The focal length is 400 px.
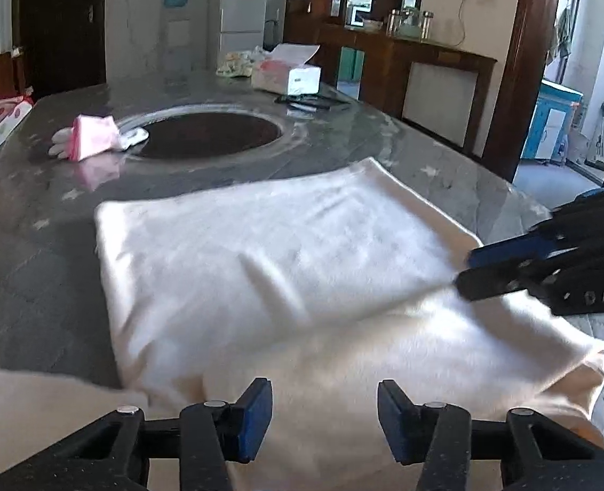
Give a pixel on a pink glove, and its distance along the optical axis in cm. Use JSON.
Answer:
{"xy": [87, 142], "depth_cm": 44.1}

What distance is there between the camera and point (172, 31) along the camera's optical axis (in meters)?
3.73

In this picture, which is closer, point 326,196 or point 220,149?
point 326,196

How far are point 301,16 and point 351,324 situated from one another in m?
4.57

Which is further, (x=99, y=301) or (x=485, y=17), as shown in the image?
(x=485, y=17)

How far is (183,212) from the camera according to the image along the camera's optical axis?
1.060 feet

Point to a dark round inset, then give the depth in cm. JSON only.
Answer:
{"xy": [209, 132], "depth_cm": 53.8}

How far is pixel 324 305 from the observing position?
24.1cm

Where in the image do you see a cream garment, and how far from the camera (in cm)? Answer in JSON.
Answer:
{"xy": [268, 258], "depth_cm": 27.8}

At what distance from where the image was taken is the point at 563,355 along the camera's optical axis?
0.19m

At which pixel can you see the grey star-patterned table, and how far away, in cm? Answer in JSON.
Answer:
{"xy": [1, 258], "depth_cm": 27.1}

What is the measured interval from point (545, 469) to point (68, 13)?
15.831ft

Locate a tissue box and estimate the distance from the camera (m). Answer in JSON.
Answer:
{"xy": [287, 73], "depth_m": 0.719}

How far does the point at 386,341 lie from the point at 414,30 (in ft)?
8.20

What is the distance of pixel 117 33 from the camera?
3.55 m

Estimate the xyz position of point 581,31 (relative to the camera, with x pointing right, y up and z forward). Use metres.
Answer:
(2.656, 2.225, 2.744)

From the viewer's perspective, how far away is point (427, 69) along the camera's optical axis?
2461mm

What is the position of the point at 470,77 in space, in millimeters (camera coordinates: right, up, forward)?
(1014, 1069, 2148)

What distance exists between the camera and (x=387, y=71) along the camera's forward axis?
175.9 centimetres

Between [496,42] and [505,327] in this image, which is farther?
[496,42]

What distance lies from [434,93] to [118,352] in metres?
2.71

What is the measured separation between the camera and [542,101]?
235.9 cm
